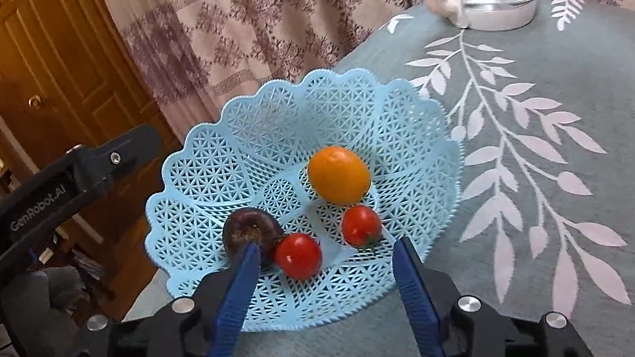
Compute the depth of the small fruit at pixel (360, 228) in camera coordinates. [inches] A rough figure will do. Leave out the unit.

7

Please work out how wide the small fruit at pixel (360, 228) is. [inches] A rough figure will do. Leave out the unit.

1

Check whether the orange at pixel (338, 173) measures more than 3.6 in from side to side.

No

